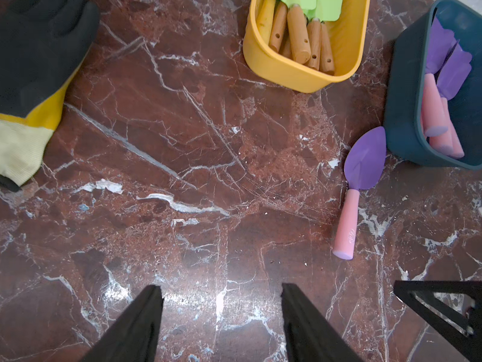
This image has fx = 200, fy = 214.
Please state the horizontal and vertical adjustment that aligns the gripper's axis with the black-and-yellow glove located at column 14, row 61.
Left: 215 mm and up: 97 mm.

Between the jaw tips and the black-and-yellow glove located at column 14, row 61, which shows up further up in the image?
The black-and-yellow glove located at column 14, row 61.

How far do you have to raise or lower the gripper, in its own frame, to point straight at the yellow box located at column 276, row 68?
Up: 90 mm.

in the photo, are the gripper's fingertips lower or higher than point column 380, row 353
Higher.

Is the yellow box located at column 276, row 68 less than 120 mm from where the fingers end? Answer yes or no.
No.

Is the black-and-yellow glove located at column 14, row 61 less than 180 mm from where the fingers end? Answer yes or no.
No.

